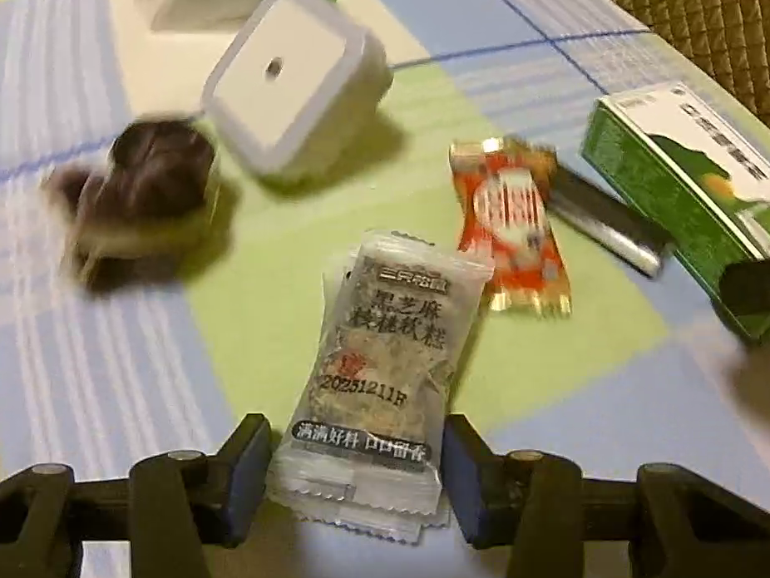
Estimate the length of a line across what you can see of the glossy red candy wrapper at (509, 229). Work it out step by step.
Actual span ≈ 3.1 cm
Edges: (462, 234), (549, 225)
Apparent span = sqrt((549 - 462)^2 + (234 - 225)^2) = 87 px
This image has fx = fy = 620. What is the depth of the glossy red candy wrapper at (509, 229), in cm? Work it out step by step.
Depth = focal length * actual span / apparent span = 620 * 3.1 / 87 = 22.1 cm
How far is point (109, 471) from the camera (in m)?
0.162
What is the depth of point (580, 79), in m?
0.297
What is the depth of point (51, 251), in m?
0.209
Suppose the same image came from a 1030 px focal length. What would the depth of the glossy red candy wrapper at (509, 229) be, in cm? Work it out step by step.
Depth = focal length * actual span / apparent span = 1030 * 3.1 / 87 = 36.7 cm
